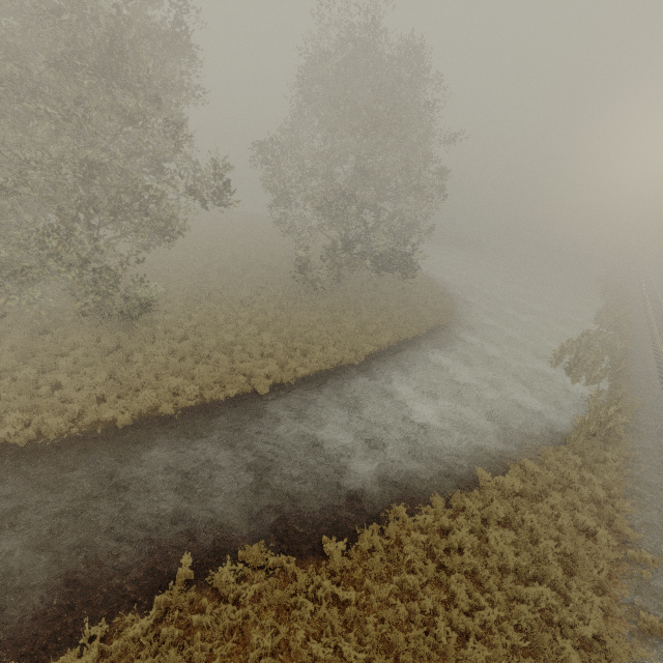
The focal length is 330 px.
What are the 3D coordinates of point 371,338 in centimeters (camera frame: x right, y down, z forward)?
(241, 41, 2003)

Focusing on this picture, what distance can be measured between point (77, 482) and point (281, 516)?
20.1ft

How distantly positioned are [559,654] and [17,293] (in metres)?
21.8

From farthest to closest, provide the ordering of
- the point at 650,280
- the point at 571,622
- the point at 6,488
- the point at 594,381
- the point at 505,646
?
the point at 650,280 > the point at 594,381 > the point at 6,488 > the point at 571,622 > the point at 505,646

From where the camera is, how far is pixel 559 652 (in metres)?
7.34

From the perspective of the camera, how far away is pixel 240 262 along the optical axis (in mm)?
30125

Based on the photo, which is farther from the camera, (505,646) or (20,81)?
(20,81)

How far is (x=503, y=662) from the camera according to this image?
277 inches

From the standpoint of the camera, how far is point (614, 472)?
1290 cm

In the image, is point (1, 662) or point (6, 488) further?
point (6, 488)

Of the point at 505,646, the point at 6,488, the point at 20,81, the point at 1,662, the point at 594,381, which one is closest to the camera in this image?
the point at 1,662

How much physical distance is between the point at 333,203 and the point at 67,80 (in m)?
13.6

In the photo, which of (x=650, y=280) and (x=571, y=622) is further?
(x=650, y=280)

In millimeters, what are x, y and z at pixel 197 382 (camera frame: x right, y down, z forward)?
(-5685, 2173, 14047)

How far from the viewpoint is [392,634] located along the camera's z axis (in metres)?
7.30

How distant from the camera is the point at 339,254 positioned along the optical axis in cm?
2330

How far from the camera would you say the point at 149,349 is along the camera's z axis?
15453mm

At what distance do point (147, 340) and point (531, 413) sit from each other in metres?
19.7

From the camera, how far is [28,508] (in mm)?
8969

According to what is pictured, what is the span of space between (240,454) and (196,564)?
144 inches

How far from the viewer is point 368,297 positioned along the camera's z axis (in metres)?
27.1

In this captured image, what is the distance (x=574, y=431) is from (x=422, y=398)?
663cm
